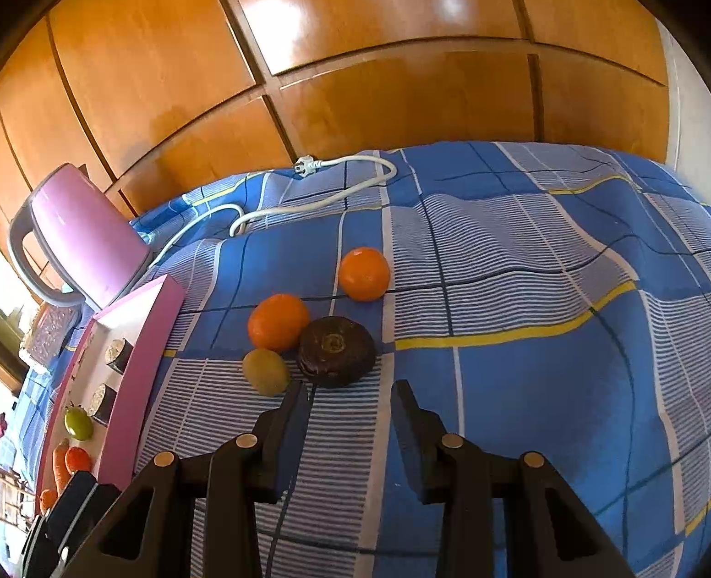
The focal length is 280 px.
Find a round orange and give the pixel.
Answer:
(278, 322)

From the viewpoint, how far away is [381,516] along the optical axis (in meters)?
0.09

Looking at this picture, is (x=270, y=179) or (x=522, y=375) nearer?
(x=522, y=375)

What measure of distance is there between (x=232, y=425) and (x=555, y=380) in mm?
186

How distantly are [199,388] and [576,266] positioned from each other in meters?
0.29

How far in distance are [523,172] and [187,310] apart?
0.39 m

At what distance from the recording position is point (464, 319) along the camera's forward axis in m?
0.16

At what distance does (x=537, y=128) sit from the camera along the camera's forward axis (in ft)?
1.06

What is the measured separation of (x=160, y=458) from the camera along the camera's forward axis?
5.8cm

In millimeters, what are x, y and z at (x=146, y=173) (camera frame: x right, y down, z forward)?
(-402, -236, 402)

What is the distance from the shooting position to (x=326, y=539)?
3.47 inches

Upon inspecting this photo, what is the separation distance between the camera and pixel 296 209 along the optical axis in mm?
268

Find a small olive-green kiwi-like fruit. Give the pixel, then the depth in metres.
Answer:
[266,372], 0.144 metres

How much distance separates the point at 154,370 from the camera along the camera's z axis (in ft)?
0.61

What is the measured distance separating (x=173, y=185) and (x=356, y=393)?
0.51 m

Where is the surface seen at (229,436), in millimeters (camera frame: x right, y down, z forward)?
(-75, 87, 139)

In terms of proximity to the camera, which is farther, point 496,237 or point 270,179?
point 270,179

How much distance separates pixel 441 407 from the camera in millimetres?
126

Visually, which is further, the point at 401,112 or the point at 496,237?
the point at 401,112
